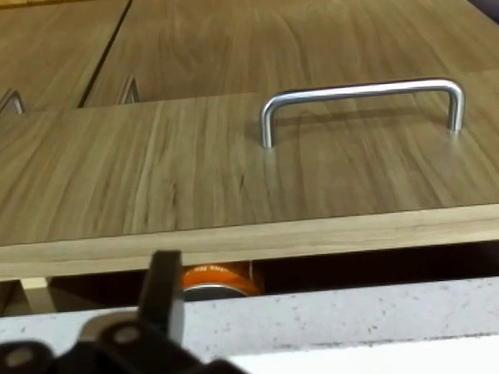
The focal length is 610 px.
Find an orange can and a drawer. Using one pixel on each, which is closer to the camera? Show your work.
Orange can: at (213, 281), depth ≈ 30.3 cm
Drawer: at (379, 25), depth ≈ 67.5 cm
Comparison: 30.3 < 67.5
Closer: orange can
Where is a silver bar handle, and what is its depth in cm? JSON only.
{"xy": [349, 91], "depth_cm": 34.7}
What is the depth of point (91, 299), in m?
0.33
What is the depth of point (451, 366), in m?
0.25
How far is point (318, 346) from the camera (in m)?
0.25
